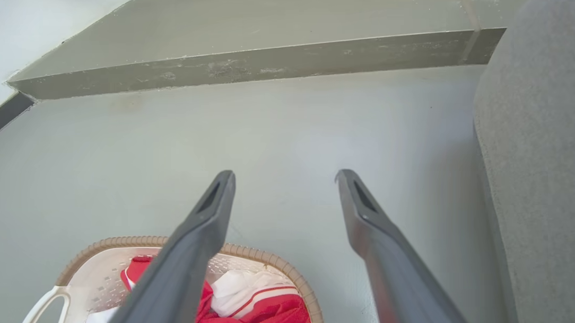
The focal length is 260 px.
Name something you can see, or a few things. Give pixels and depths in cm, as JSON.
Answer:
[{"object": "raised step", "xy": [255, 65], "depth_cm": 49.2}]

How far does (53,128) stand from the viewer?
0.59 metres

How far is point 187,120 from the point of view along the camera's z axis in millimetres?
516

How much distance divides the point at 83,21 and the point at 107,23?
66 mm

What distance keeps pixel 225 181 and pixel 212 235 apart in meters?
0.02

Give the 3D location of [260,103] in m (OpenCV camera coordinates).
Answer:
(-0.052, -0.112, 0.497)

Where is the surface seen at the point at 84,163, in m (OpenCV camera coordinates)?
(-0.428, 0.005, 0.521)

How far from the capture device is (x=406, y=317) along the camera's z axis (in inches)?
2.26

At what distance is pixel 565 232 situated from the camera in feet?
0.54

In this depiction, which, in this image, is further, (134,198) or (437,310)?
(134,198)

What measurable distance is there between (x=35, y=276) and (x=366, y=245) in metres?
0.61

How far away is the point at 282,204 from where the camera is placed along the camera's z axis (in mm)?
399

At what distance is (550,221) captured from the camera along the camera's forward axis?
17.7cm

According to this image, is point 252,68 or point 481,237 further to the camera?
point 252,68

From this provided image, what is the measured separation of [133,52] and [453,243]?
2.199ft

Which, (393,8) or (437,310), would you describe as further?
(393,8)

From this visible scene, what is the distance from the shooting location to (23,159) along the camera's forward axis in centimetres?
56.6

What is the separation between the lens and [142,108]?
557mm
